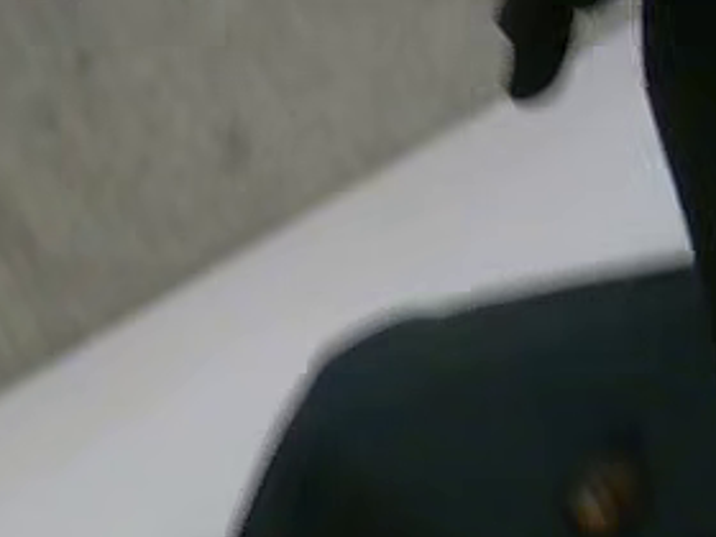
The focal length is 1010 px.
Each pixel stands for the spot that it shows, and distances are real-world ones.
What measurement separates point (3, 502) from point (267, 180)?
34.1 centimetres

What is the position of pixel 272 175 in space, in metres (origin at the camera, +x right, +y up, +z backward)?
(-0.064, 0.067, -0.734)

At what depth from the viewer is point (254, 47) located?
2.361 ft

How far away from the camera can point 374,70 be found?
776mm

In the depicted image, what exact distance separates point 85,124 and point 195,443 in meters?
0.297

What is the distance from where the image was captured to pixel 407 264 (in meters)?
0.565

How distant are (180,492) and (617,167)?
35.8 cm

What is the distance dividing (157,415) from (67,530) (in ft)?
0.305

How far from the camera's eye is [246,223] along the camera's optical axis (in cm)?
72.4

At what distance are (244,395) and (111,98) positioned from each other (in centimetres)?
28.2

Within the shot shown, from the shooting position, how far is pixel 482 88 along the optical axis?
2.733 feet

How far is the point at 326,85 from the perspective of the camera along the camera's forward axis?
754 millimetres

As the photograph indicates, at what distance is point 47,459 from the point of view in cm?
49.0

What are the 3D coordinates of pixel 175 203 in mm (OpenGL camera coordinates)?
(-128, 45, -693)

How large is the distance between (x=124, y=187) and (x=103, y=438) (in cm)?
23.4

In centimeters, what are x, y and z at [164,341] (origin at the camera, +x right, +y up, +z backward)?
(-11.6, -4.4, -59.4)

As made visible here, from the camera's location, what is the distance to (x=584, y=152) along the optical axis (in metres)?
0.674

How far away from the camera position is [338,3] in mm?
754
